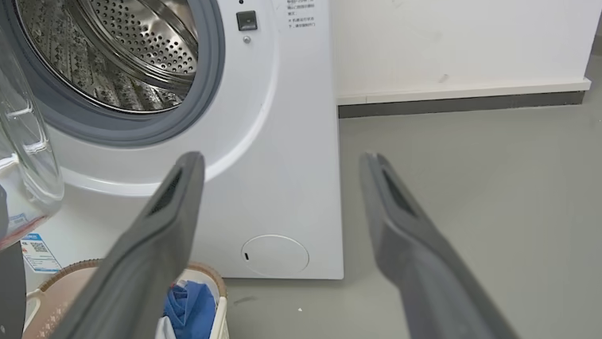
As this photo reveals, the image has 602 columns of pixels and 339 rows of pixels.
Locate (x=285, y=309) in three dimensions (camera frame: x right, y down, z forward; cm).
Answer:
(-2.9, 24.0, 69.5)

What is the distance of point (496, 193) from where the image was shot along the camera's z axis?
876 mm

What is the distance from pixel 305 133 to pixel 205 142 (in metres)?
0.15

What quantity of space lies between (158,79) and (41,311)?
0.51 metres

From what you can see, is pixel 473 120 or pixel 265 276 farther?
pixel 473 120

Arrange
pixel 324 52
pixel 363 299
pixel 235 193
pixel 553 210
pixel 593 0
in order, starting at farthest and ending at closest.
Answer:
pixel 593 0
pixel 553 210
pixel 363 299
pixel 235 193
pixel 324 52

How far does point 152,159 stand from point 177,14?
399mm

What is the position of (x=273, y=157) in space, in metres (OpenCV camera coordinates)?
(-0.040, -0.017, 0.537)

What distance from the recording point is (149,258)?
8.0 cm

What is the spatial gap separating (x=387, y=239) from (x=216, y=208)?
21.03 inches

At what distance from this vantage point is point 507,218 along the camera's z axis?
0.82 m

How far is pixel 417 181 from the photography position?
0.93 metres

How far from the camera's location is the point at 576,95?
1.10m

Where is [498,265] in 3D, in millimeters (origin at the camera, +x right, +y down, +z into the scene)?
(348, 169, 732)

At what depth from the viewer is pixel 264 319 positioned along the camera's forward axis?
0.68 metres

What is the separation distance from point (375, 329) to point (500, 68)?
0.78 meters

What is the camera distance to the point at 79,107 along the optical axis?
0.57 metres

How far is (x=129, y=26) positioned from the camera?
32.32 inches

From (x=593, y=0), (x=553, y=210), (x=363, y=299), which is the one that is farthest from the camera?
(x=593, y=0)

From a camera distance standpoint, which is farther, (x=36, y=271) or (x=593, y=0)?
(x=593, y=0)

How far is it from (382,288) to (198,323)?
322 millimetres

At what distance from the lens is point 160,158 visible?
0.57 meters

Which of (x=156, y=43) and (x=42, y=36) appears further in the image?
(x=156, y=43)
